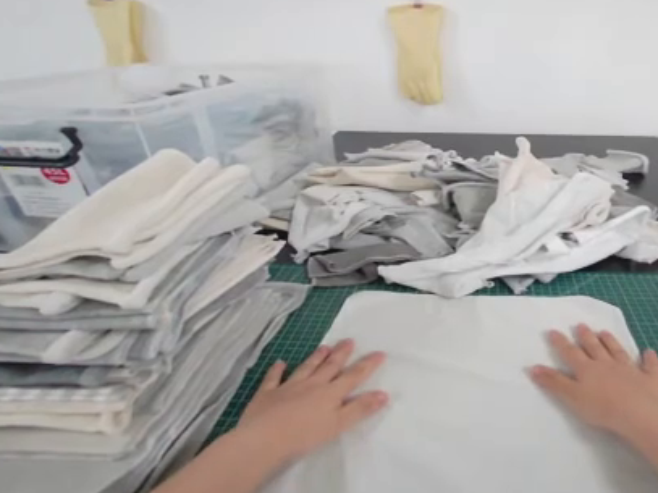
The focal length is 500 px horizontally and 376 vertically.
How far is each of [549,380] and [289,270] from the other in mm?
365

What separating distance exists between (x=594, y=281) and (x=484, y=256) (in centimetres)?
14.8

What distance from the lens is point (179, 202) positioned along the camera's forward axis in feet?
1.468

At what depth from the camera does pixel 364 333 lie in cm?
52.9

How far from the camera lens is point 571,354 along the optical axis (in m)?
0.439

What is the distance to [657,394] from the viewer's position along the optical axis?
0.374m

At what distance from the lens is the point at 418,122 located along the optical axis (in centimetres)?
131.8

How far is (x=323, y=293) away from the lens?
615 mm

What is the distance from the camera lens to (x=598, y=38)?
0.941 meters

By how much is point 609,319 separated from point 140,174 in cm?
49.9

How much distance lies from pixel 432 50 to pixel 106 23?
0.829 metres

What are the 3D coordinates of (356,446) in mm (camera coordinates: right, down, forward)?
(26, 193, 405)

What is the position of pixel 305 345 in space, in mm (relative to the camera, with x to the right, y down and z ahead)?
(-17, 125, 531)

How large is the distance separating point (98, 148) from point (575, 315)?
0.627 metres

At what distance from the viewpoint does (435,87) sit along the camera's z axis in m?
1.143

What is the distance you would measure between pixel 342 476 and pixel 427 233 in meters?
0.390

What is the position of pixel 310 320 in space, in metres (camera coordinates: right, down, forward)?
(-0.014, 0.101, 0.566)

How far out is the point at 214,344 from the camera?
1.714 feet
